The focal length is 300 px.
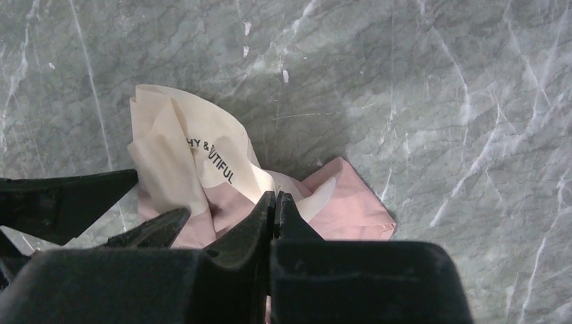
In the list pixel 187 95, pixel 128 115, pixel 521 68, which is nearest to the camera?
pixel 521 68

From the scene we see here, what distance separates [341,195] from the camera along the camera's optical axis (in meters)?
0.226

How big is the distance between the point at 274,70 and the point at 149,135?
0.106m

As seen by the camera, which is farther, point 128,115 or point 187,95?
point 128,115

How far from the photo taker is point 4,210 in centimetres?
18.6

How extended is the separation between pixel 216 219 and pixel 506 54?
0.231 meters

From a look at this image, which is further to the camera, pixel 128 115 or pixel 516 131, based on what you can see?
pixel 128 115

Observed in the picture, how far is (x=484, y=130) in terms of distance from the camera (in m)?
0.191

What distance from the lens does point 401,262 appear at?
1.29 inches

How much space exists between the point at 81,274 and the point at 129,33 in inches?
8.91

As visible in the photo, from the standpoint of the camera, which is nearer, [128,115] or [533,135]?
[533,135]

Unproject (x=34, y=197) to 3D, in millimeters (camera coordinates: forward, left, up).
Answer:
(195, 164, -23)

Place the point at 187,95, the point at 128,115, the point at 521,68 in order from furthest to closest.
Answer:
the point at 128,115 → the point at 187,95 → the point at 521,68

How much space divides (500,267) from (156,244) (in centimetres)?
25.8

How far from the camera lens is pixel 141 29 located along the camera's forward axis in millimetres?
210

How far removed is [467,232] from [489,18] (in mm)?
148

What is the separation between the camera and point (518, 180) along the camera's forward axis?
0.199 metres

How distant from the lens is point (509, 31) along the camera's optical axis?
0.549 feet

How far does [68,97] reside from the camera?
244mm

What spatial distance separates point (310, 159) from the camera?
22.4cm

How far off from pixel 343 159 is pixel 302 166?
32 millimetres

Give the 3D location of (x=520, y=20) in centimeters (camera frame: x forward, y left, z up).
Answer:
(16.4, -13.2, 8.0)

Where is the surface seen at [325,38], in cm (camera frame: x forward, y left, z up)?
(18.8, -2.5, 7.9)
